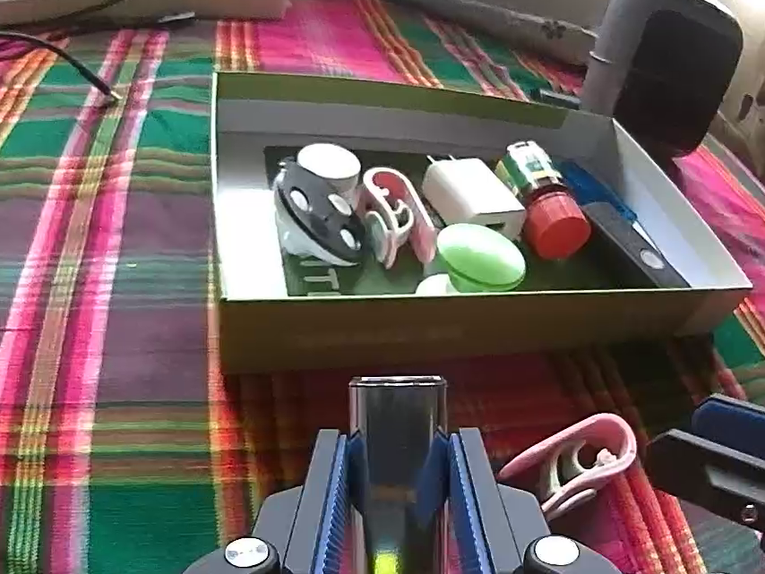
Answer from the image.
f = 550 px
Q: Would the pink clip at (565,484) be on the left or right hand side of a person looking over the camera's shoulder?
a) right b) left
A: a)
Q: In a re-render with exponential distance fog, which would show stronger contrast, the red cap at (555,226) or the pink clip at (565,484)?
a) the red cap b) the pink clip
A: b)
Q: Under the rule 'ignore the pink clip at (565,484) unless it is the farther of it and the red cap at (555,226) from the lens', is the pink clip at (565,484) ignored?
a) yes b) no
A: a)
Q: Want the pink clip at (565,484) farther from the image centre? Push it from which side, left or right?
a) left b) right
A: a)
